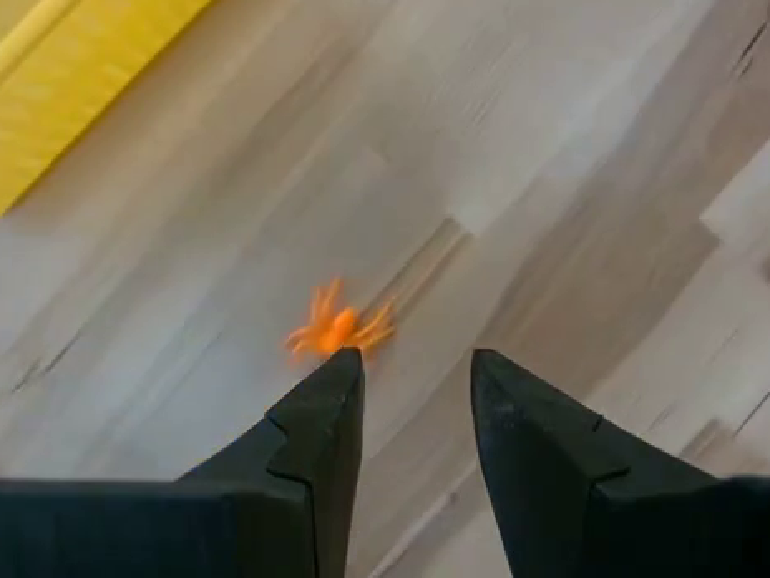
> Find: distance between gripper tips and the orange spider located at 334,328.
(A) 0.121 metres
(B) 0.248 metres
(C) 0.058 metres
(C) 0.058 metres
